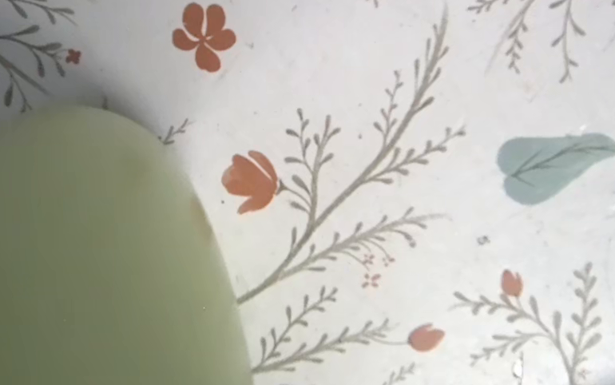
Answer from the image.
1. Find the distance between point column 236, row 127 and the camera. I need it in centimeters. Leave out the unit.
14.7
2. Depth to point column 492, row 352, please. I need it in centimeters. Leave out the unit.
16.9
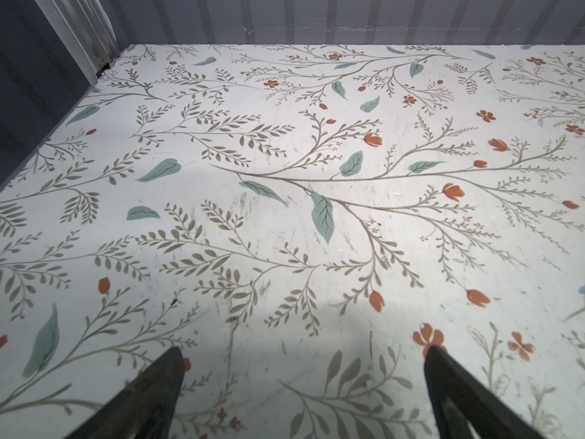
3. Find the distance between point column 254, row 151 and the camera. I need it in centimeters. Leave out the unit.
20.7
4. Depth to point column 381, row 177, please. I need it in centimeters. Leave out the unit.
18.5
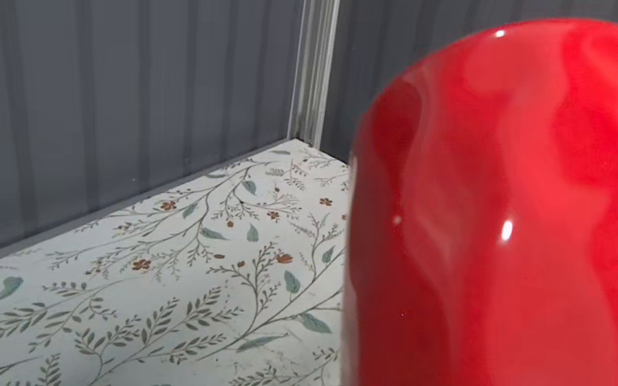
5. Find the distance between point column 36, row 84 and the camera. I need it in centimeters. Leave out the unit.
48.4
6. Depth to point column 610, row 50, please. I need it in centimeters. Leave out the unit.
6.9
